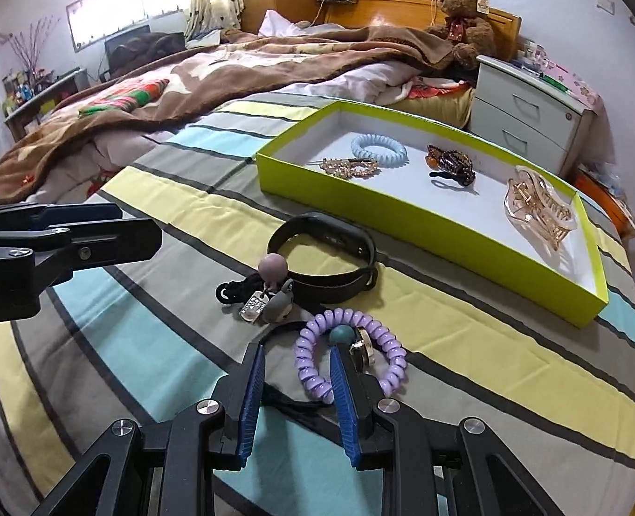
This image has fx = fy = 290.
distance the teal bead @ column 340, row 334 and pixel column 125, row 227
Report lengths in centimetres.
10.7 centimetres
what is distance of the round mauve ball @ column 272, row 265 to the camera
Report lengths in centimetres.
13.9 centimetres
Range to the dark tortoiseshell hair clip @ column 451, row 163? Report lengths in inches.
9.3 inches
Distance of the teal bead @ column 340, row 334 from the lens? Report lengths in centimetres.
13.2 centimetres
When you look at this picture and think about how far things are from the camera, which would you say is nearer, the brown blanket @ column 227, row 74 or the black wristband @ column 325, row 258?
the black wristband
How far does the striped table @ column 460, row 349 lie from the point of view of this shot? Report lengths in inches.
5.3 inches
